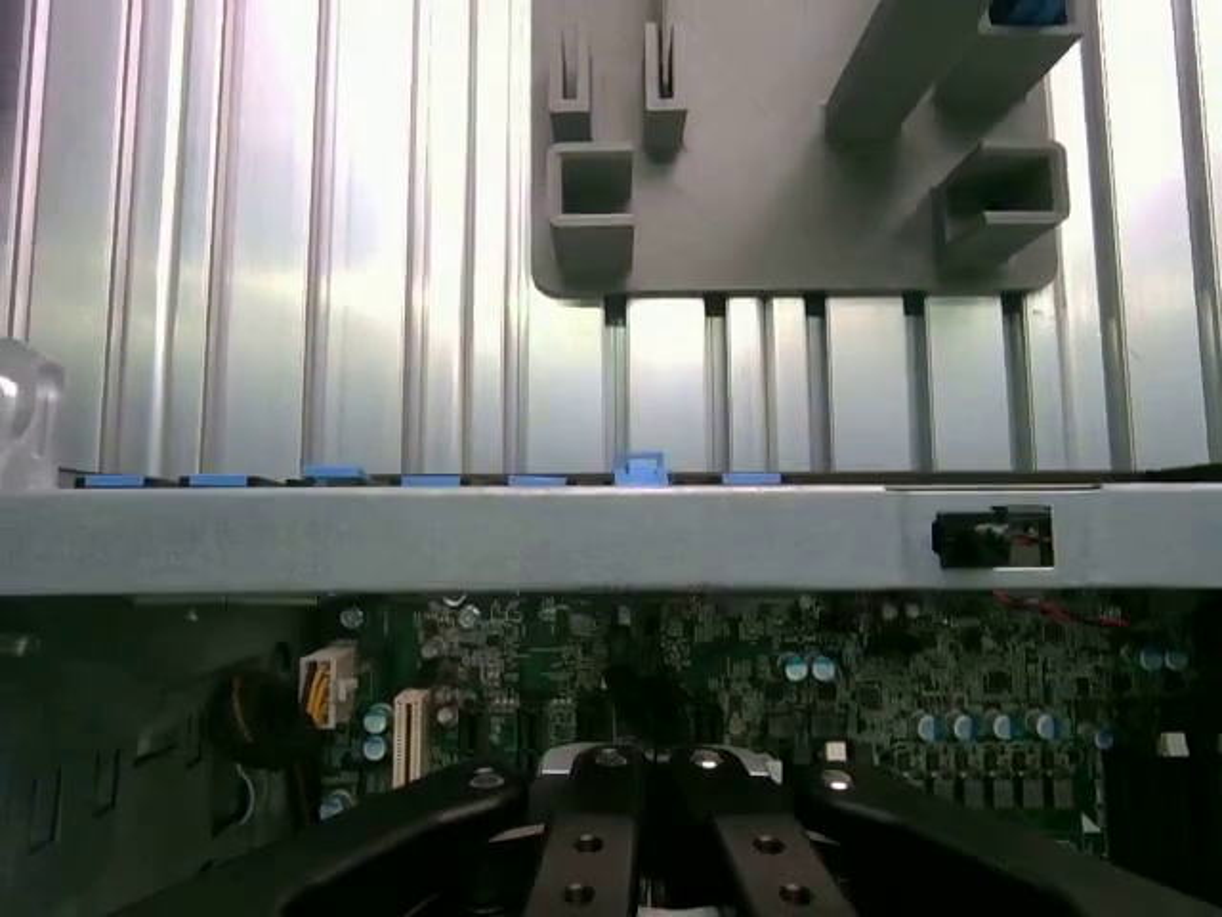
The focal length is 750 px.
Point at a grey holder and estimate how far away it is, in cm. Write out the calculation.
Position in the image: (1003, 199)
Endpoints: (932, 211), (1065, 201)
Apparent size = √((1065 − 932)² + (211 − 201)²) = 133 px
Physical size ≈ 4.7 cm
Depth = focal length × physical size ÷ apparent size = 750 × 4.7 ÷ 133 = 26.5 cm
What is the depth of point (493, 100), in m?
0.305
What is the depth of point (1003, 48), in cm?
26.8
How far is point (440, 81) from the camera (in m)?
0.306
